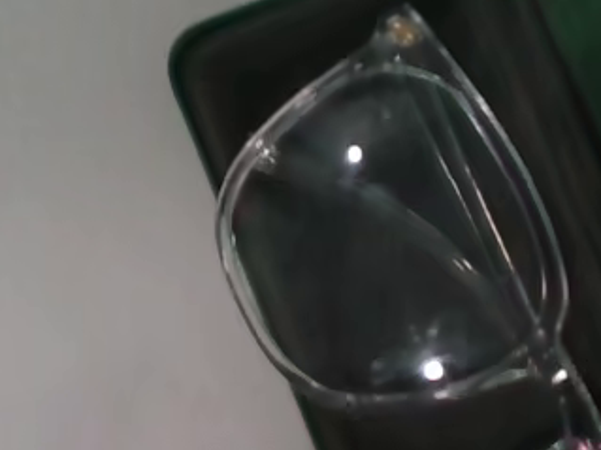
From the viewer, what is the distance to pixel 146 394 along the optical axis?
8.84 inches

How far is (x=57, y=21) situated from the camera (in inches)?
9.54

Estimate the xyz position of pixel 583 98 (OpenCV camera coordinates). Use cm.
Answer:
(3.4, -1.5, 13.9)

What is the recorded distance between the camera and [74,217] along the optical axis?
0.763 ft

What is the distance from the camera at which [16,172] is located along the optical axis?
0.23 m

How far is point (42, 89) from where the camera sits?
23.9cm

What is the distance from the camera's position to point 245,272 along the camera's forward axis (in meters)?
0.20

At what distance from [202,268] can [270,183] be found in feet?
0.13

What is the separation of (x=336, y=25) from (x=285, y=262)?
2.06 inches

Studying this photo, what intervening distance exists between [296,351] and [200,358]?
0.124 ft

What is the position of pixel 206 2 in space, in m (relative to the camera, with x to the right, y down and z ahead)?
(-0.020, -0.047, 0.244)

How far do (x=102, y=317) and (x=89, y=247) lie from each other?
15 mm

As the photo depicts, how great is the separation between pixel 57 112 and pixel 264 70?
0.159 feet

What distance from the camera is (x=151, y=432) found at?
223mm

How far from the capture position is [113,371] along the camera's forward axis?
0.23 metres

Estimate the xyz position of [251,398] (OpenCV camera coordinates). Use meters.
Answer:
(-0.010, 0.034, 0.225)

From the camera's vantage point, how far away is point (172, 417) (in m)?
0.22
